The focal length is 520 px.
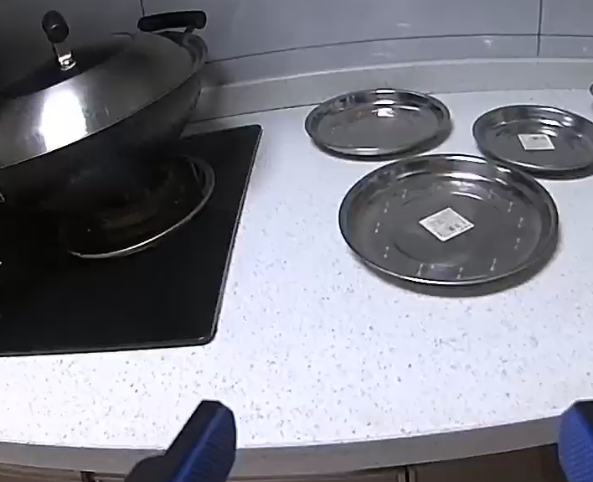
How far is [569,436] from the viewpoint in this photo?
0.094m

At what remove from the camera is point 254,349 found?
42.1cm

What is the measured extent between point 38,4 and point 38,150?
44.6cm

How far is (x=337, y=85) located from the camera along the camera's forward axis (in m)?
0.774

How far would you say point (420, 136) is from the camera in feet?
2.130

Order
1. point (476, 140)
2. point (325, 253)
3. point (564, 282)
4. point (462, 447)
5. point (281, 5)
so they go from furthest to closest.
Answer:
point (281, 5) > point (476, 140) > point (325, 253) > point (564, 282) > point (462, 447)

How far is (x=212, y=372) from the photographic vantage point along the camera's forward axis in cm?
40.9

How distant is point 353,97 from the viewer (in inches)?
28.80

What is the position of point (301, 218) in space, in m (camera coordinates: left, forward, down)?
(-0.005, 0.557, -0.024)

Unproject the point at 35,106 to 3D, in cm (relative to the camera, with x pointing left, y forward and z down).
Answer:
(26.7, 46.3, -13.4)

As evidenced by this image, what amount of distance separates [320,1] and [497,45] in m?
0.283

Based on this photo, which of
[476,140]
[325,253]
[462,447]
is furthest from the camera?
[476,140]

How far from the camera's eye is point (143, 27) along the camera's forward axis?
70.1cm

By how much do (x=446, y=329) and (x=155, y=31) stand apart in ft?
1.905

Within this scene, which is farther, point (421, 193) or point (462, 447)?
point (421, 193)

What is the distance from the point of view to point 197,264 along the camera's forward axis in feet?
1.707

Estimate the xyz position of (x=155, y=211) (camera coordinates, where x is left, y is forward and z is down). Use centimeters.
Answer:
(16.7, 59.5, -3.5)

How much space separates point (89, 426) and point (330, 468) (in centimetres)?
20.0

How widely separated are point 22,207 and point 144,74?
0.619ft

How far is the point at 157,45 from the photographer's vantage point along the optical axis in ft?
1.808

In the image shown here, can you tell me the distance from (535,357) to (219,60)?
64.0 centimetres

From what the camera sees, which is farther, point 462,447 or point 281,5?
point 281,5

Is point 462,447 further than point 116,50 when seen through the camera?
No
